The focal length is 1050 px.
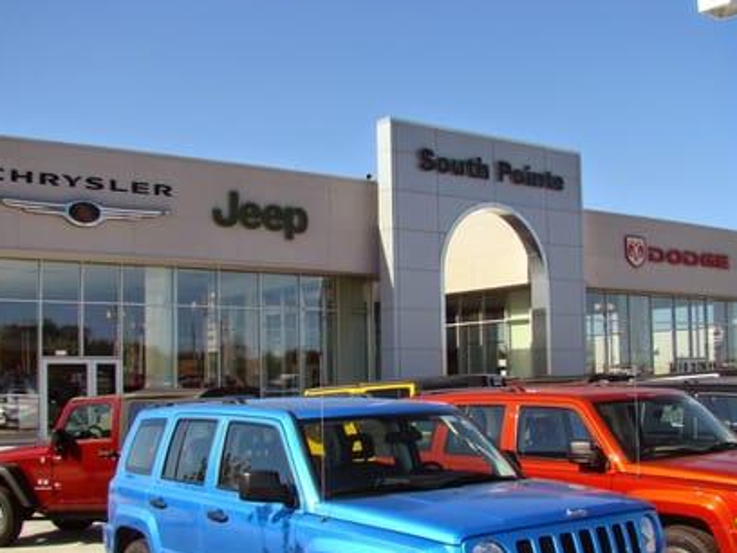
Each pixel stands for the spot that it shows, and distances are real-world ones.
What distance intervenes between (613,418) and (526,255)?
84.2 feet

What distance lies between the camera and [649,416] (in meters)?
8.75

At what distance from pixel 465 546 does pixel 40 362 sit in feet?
76.3

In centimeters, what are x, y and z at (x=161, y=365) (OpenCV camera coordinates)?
(-561, 243, 2851)

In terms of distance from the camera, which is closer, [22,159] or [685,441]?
[685,441]

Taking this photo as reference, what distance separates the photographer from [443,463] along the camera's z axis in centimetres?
674

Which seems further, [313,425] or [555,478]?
[555,478]

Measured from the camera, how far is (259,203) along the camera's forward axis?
95.6ft

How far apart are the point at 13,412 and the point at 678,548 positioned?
2182cm

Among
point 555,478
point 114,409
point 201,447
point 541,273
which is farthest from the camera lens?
point 541,273

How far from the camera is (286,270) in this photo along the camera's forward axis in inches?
1195

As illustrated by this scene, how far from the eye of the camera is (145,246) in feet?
89.3

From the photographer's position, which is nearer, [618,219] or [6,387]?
[6,387]

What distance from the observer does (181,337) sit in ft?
94.8

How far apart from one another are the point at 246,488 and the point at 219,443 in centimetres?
97

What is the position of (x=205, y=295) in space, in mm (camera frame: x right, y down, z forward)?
(-4569, 531, 29372)

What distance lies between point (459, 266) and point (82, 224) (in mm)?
15599

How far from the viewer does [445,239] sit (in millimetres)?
31277

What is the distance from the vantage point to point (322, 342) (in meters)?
31.6

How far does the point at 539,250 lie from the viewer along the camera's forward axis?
33373mm

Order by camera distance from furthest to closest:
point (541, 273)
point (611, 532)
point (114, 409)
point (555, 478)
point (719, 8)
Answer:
point (541, 273) → point (719, 8) → point (114, 409) → point (555, 478) → point (611, 532)

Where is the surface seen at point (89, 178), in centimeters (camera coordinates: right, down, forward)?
(-701, -247, 2646)

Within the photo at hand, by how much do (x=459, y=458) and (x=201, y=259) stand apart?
2209 cm
